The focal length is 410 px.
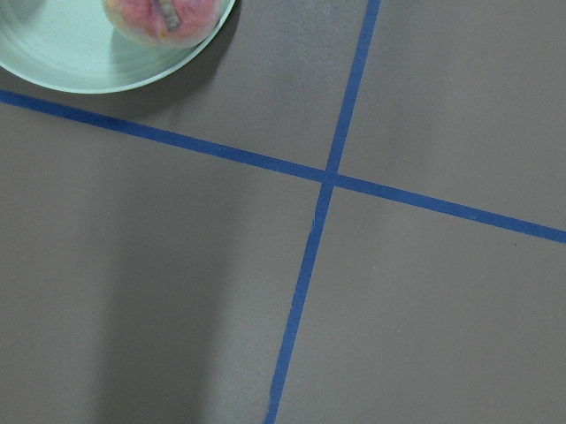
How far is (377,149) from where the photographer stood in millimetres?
340

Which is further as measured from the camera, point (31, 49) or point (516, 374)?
point (516, 374)

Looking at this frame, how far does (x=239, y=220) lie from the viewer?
33.5 centimetres

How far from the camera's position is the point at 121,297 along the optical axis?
33.1 cm

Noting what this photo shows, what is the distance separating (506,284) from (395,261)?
97 mm

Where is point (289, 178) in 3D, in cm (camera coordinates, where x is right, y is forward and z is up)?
(0.5, 33.7, 2.6)

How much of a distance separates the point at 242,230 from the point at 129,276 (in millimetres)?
99

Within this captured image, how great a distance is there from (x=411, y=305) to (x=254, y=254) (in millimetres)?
138

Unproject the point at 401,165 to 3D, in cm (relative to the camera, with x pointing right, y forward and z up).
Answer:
(9.9, 34.1, 3.8)

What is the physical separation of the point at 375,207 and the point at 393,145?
0.054 metres

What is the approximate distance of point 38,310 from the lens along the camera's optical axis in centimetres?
32.8

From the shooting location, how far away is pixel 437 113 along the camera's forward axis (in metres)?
0.342

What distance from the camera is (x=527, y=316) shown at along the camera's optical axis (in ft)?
1.134

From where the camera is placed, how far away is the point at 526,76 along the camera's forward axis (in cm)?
34.5

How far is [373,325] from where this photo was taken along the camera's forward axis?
340 millimetres

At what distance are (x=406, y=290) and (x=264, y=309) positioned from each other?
119 mm

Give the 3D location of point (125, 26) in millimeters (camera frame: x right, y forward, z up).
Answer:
(-107, 275, 125)

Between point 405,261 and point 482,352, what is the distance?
0.332ft

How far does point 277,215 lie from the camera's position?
13.24 inches
